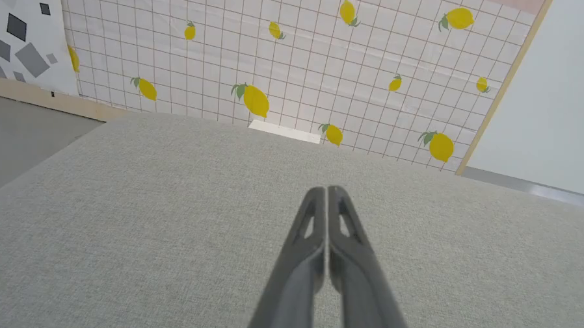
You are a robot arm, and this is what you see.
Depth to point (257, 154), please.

419 mm

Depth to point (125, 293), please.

229 mm

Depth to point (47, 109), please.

1149 mm

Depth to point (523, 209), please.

414 mm

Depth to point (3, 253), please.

246 mm

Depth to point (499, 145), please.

1120 mm

